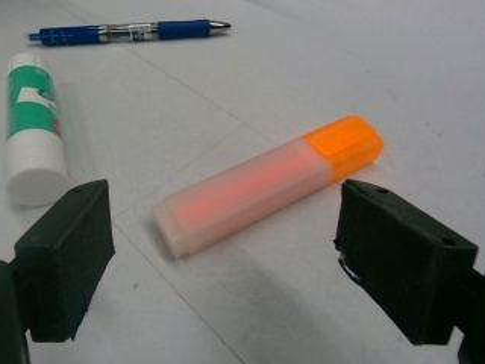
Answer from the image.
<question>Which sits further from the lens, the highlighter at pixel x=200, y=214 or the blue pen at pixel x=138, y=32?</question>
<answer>blue pen</answer>
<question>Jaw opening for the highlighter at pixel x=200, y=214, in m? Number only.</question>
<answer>0.026</answer>
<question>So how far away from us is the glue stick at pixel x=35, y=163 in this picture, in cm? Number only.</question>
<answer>13.9</answer>
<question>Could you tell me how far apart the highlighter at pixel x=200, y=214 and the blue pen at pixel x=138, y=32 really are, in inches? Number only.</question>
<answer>6.6</answer>
